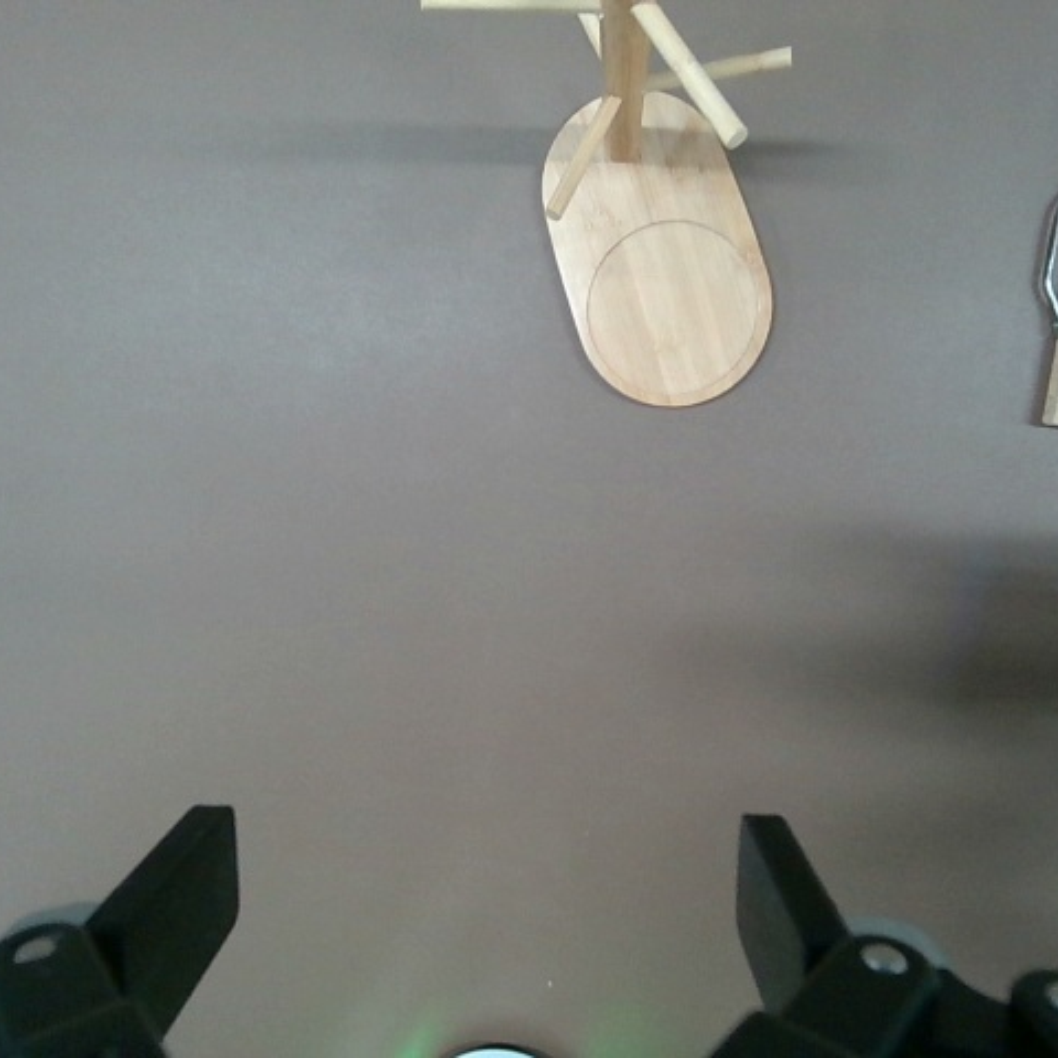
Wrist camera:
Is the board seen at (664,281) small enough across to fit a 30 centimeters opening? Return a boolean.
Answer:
true
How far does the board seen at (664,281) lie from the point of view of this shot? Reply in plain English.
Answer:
The camera sees the board seen at (664,281) at a depth of 59.6 centimeters.
